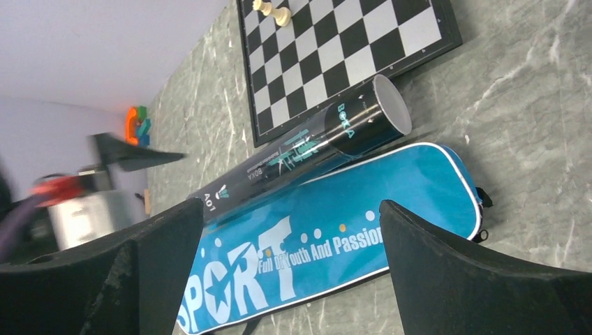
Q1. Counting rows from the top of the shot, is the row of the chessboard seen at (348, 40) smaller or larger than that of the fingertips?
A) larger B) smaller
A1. B) smaller

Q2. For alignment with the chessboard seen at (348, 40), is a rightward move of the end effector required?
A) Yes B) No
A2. A) Yes

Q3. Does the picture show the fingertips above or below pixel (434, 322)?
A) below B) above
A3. B) above

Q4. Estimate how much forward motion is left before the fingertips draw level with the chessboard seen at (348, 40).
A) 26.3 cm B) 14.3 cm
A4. A) 26.3 cm

